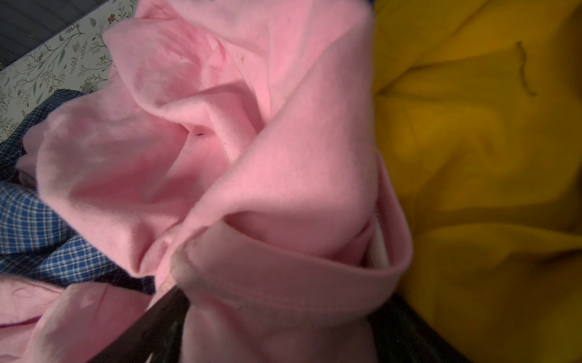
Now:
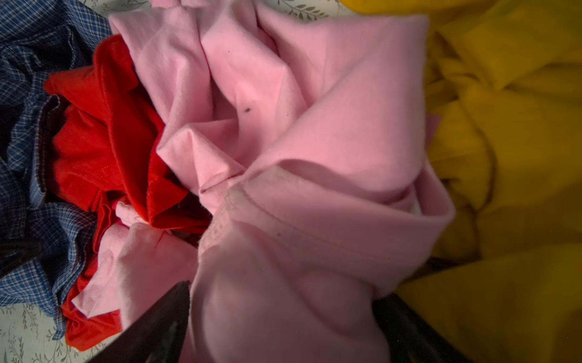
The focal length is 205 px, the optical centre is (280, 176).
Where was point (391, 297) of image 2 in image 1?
on the gripper
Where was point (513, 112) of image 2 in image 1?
[384, 114]
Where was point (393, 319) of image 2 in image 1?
on the gripper
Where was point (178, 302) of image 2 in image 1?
on the gripper
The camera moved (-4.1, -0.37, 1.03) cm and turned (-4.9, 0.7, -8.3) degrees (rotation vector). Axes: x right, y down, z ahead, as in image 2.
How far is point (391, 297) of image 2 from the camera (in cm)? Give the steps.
Same point in image 1: it moves with the camera, so can't triangulate
Depth ≈ 8.1 cm
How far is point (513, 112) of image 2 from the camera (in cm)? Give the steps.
Same point in image 1: (384, 114)
Lens distortion: small
Without the rotation = (384, 114) rotated by (4.9, -0.7, 8.3) degrees = (393, 111)
Shift in x = 393 - 513 = -120 px
Pixels from centre = 393 - 280 = 113 px
Depth = (focal length · move right - pixels from centre · move ahead) / shift = (205 · (-4.1) - 113 · 1.03) / (-120) = (-840.5 - 116.39) / (-120) = -956.89 / (-120) = 8.0 cm
